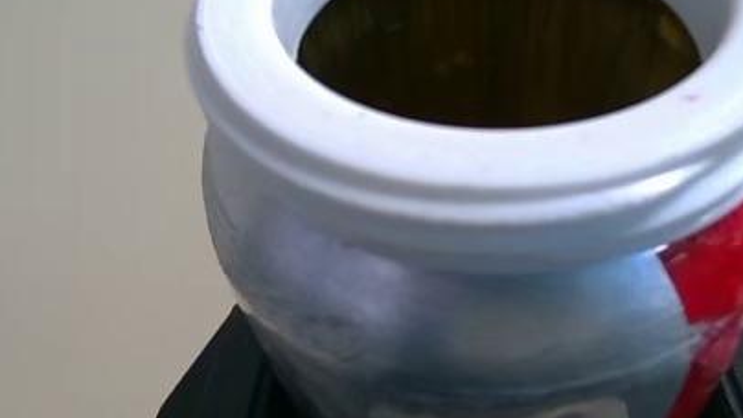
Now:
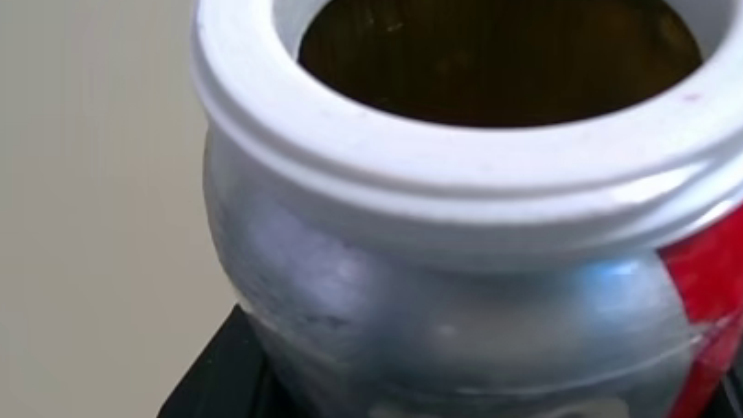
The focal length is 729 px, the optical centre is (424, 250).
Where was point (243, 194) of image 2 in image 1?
on the gripper
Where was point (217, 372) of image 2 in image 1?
on the gripper
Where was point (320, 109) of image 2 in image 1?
on the gripper
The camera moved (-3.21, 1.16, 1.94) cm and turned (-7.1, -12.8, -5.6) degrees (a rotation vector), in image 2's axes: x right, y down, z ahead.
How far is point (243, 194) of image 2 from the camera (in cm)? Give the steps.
In image 1: it moves with the camera, so can't triangulate
Depth by eye ≈ 6.5 cm
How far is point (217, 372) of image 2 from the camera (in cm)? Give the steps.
In image 1: it moves with the camera, so can't triangulate
Depth by eye ≈ 8.7 cm
